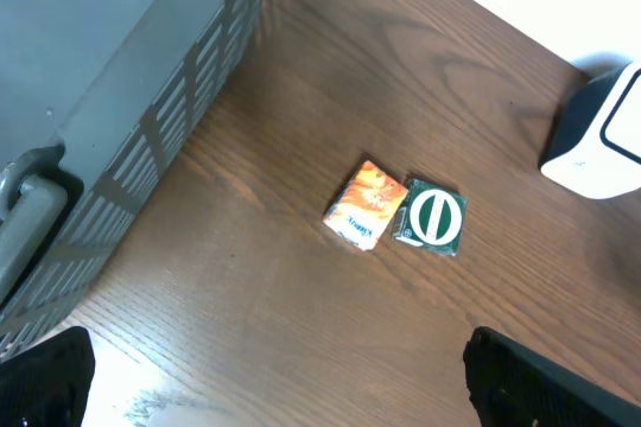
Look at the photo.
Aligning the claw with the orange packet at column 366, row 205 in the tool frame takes 9 centimetres right and 8 centimetres down.
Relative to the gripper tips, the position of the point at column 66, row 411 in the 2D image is lower.
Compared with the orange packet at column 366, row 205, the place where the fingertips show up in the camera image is lower.
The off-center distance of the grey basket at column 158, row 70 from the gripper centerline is 5 centimetres left.
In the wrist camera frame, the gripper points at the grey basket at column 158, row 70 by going up.
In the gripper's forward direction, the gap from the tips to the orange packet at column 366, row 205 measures 27 centimetres.
